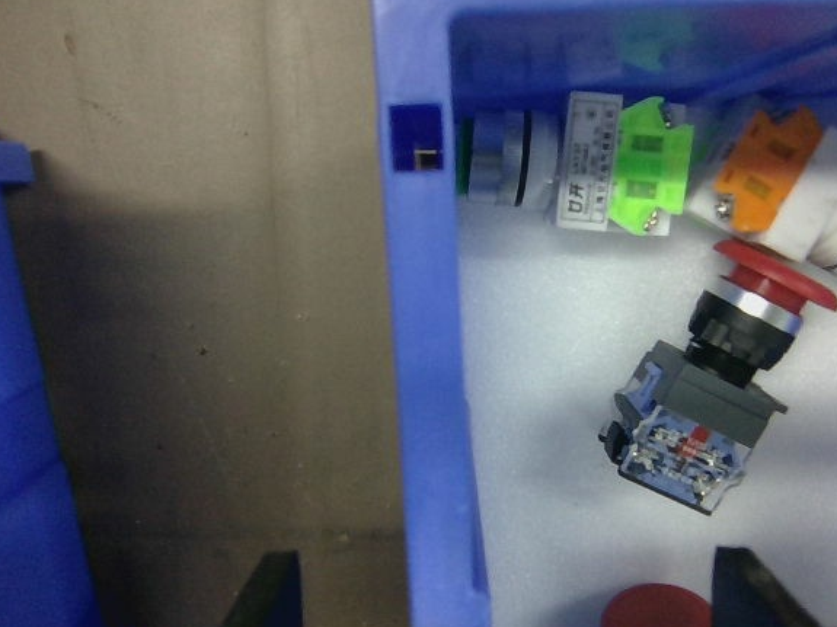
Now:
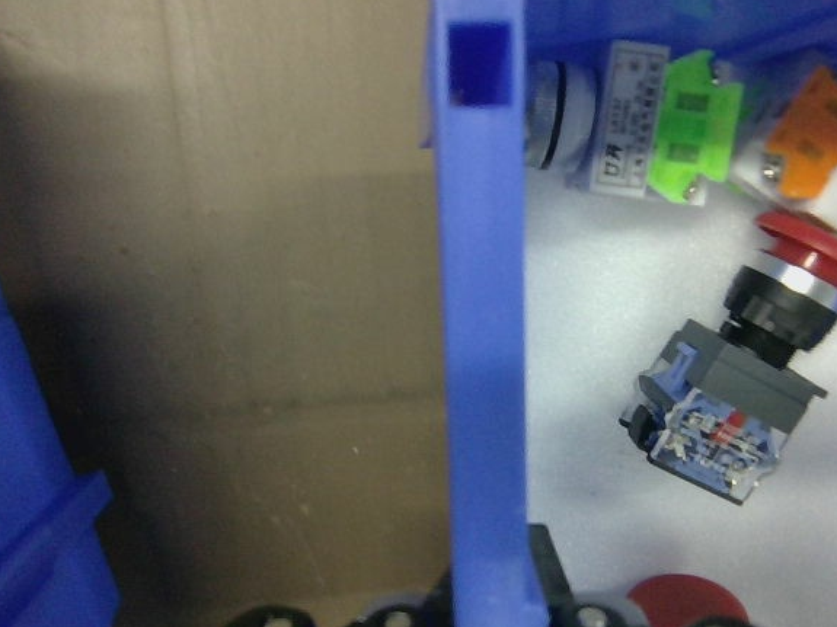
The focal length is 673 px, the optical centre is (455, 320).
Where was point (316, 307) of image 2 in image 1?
hidden
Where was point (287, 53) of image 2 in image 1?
hidden
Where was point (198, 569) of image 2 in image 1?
out of view
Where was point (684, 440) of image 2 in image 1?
moved
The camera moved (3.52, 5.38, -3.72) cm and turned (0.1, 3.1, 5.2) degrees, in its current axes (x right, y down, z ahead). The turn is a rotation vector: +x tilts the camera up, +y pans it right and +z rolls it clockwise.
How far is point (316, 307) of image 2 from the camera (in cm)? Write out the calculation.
In image 1: hidden, so can't triangulate
Depth ≈ 29.1 cm
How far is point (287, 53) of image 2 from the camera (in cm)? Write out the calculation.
In image 1: hidden, so can't triangulate
Depth ≈ 26.9 cm
